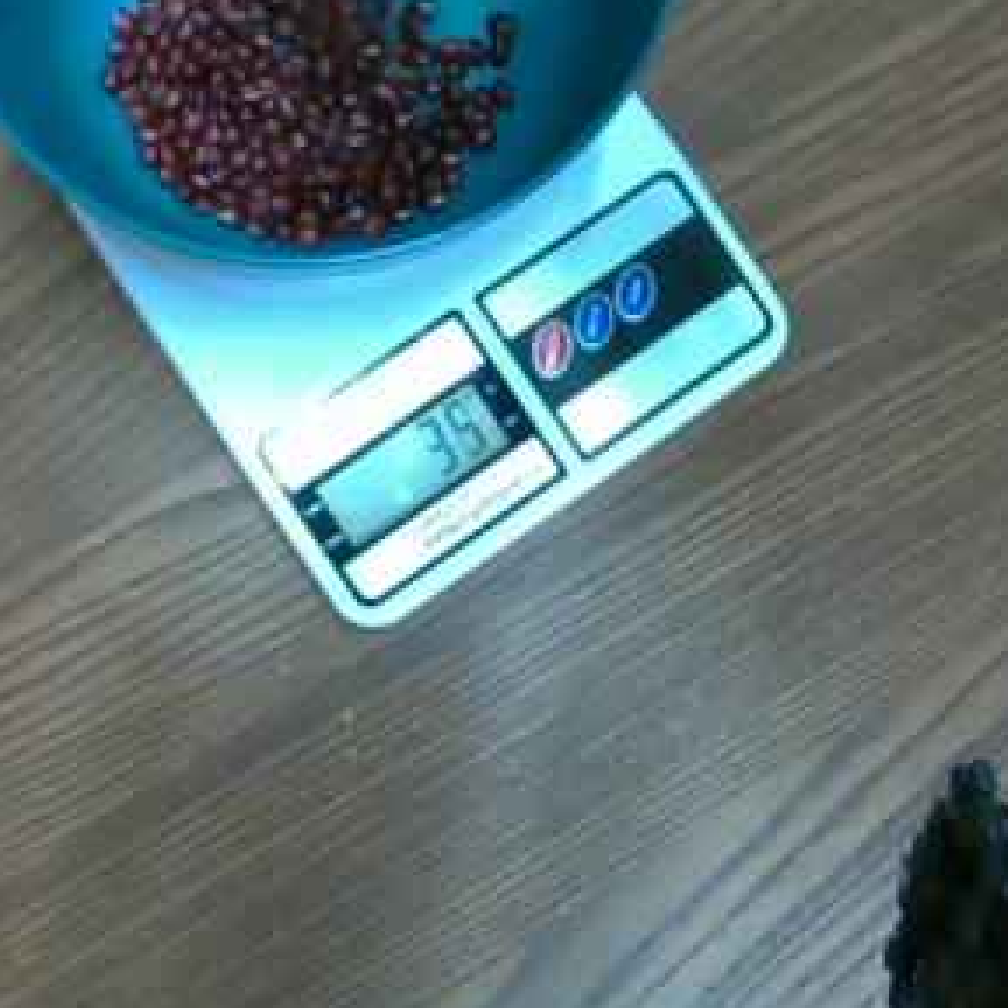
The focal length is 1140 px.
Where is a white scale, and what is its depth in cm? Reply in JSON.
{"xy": [435, 390], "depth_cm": 31.6}
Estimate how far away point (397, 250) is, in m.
0.23
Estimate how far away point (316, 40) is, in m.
0.30
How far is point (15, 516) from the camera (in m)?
0.33
